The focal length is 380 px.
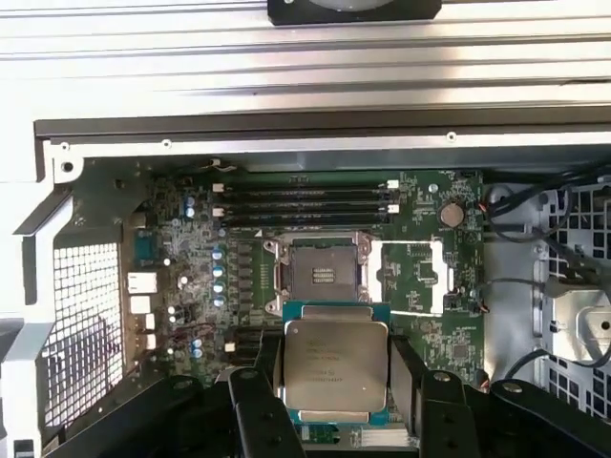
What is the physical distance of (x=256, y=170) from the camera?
1.086 feet

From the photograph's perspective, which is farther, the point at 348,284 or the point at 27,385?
the point at 348,284

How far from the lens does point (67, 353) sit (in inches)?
9.01

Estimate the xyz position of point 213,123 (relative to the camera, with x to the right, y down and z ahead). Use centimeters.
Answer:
(-4.5, -5.3, 18.2)

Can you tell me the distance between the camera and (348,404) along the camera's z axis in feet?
0.521

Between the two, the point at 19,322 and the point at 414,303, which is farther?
the point at 414,303

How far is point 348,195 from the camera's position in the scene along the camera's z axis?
0.331 metres

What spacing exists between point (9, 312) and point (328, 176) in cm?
24.2

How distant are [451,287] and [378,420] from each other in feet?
0.547

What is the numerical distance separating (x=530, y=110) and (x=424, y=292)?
191 millimetres

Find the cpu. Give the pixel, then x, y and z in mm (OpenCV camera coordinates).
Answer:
(334, 366), at (12, 56, 159)

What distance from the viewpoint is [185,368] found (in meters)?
0.339

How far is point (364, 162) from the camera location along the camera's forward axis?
0.301 m

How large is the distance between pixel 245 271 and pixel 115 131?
17.3cm

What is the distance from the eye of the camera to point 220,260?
1.098 ft

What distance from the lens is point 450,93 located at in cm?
18.5

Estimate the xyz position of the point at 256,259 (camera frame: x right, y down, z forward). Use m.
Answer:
(-0.044, 0.022, 0.334)

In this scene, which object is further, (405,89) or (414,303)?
(414,303)
